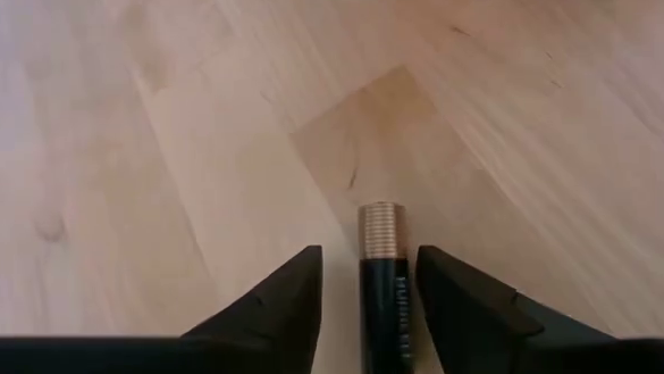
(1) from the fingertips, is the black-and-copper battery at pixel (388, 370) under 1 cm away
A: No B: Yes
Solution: A
